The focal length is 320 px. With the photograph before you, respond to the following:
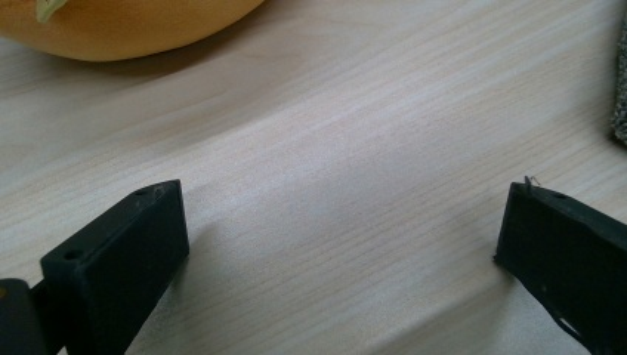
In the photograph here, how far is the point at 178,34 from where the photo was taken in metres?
0.12

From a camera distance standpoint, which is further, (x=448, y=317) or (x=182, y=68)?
(x=182, y=68)

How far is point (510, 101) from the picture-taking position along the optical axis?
0.12m

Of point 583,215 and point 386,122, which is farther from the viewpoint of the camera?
point 386,122

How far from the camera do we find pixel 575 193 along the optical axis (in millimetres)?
109

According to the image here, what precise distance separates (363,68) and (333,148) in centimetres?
4.0

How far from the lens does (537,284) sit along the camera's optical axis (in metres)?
0.07

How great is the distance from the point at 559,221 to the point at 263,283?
77mm

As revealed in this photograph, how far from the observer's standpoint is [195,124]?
121mm

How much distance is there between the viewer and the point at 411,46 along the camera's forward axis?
138 millimetres

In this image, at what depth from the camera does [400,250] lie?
0.331 feet

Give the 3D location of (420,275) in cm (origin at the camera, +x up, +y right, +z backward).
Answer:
(-3.0, 3.3, -9.8)

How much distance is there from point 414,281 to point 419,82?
0.256 feet

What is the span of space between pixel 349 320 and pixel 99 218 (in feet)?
0.23

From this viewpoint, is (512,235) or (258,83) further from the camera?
(258,83)

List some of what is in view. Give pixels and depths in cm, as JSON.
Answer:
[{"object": "plush", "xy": [135, 24], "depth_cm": 10.8}]

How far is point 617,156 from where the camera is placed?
0.375 feet

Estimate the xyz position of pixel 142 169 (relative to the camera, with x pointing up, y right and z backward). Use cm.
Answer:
(0.3, -6.0, -11.3)
